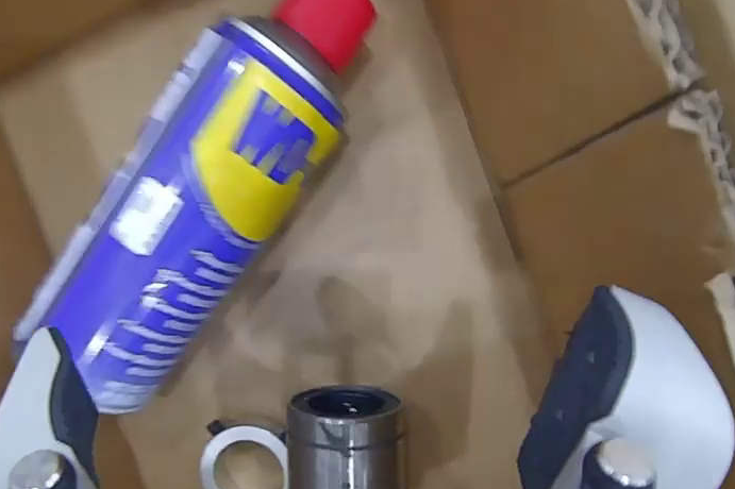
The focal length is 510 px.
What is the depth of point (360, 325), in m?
0.24
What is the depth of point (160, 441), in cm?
26.7
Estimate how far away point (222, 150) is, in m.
0.18
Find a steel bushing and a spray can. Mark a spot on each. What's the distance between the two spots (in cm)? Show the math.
Steel bushing: at (345, 484), depth ≈ 19.8 cm
Spray can: at (209, 186), depth ≈ 18.2 cm
Offset across the image ≈ 12.3 cm
Depth offset = 19.8 − 18.2 = 1.6 cm
Straight-line distance = √(offset across the image² + depth offset²) = √(12.3² + 1.6²) = 12.4 cm
